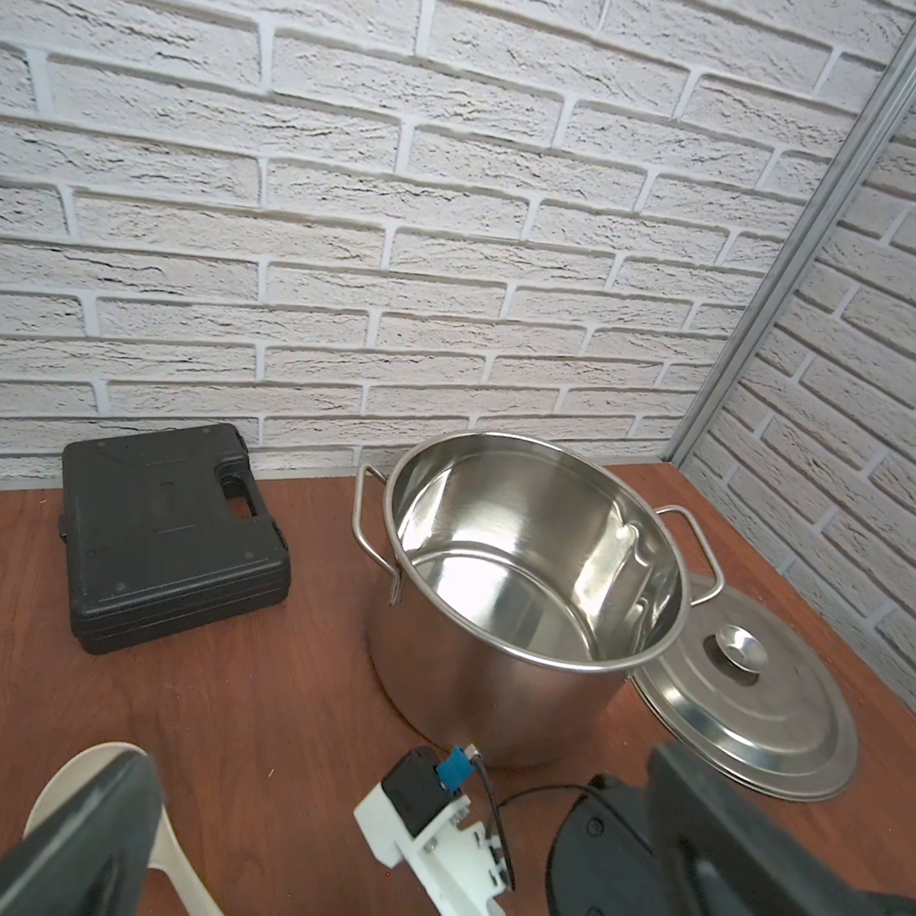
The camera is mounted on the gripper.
How far off is the black case seen at (169, 564) from the hand's fingertips?
Approximately 0.429m
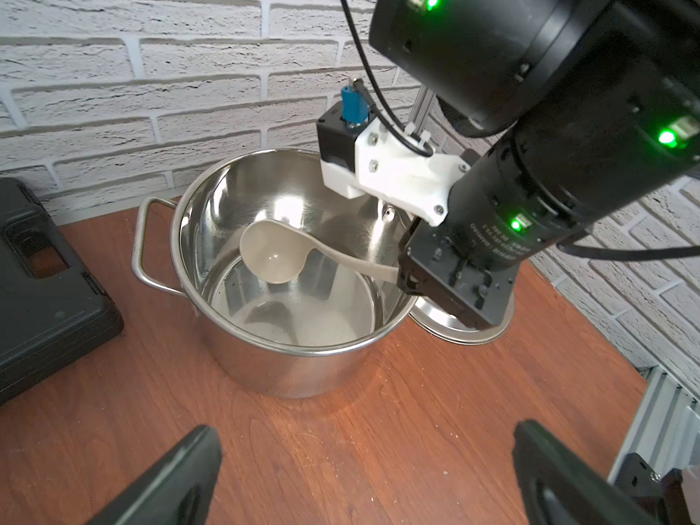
How far off is the black case seen at (16, 323) from the hand's fingertips?
Approximately 0.400m
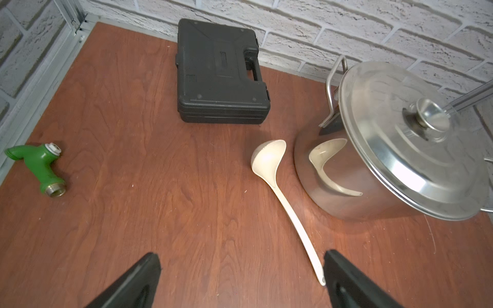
How far off is the steel lid seen at (415, 144) from the hand's fingertips?
Approximately 0.291m
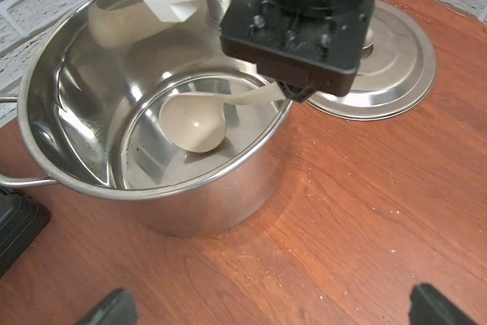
How far off is the lid seen at (397, 70) from the hand's fingertips?
Approximately 0.430m
